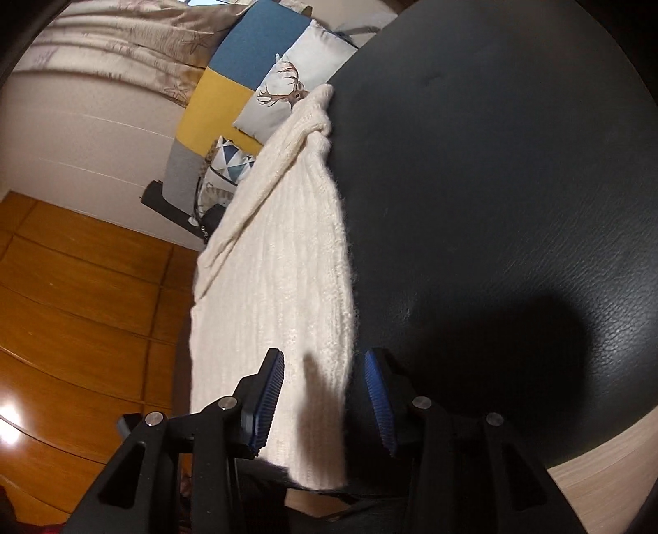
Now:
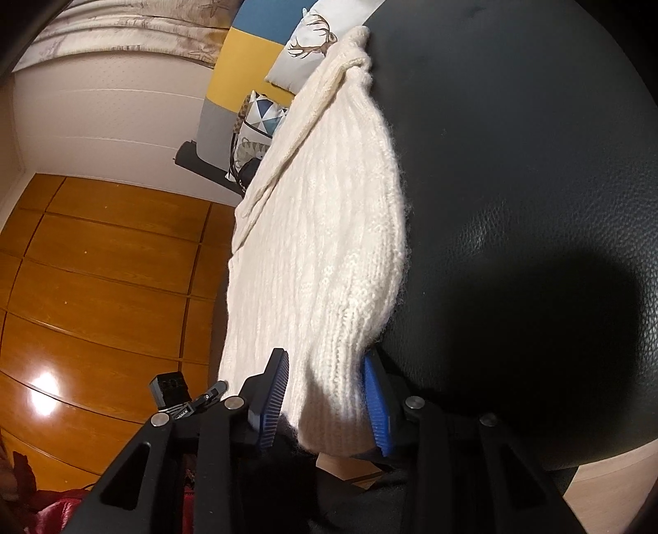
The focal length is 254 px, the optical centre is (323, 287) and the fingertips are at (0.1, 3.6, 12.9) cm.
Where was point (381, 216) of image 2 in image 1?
[331, 286]
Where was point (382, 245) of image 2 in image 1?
[332, 311]
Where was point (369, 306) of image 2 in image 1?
[327, 362]
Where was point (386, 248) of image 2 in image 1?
[336, 312]
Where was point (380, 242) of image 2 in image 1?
[330, 309]
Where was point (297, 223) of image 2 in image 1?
[258, 283]
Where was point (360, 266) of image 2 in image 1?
[315, 331]
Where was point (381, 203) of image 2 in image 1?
[330, 275]
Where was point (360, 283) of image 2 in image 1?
[318, 344]
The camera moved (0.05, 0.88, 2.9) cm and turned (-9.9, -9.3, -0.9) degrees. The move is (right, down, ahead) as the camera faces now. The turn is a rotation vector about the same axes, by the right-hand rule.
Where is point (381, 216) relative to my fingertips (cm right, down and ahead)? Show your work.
Same point in image 1: (331, 286)
Lens distortion: too large to triangulate
Estimated depth ≈ 13.0 cm
Right of the camera ≈ 3.1 cm
Down from the camera ≈ -3.8 cm
Offset = (right, down, depth) - fingertips = (3.1, -3.8, 13.0) - (0.1, 3.6, 12.9) = (3.0, -7.4, 0.1) cm
Would closing now pinch that exact spot? no
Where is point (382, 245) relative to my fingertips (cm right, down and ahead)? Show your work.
Same point in image 1: (332, 311)
Lens distortion: too large to triangulate
Estimated depth ≈ 12.3 cm
Right of the camera = (x - centre x) * depth / focal length = (382 - 323) * 12.3 / 254 = 2.9 cm
Down from the camera = (y - centre y) * depth / focal length = (245 - 287) * 12.3 / 254 = -2.0 cm
Offset = (right, down, depth) - fingertips = (2.9, -2.0, 12.3) - (0.1, 3.6, 12.9) = (2.8, -5.6, -0.6) cm
Would closing now pinch that exact spot? no
